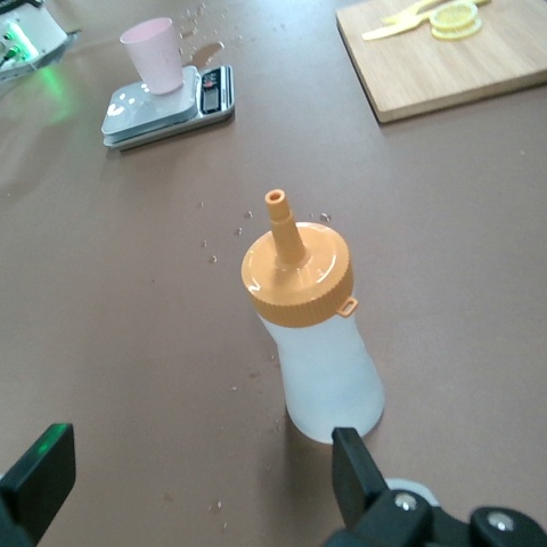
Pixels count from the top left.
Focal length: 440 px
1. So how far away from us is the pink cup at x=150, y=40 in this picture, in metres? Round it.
approx. 0.59 metres
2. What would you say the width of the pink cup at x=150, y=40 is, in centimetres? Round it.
approx. 7 centimetres
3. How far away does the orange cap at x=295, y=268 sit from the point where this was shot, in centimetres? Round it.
approx. 20 centimetres
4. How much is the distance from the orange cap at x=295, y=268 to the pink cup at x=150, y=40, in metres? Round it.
approx. 0.51 metres
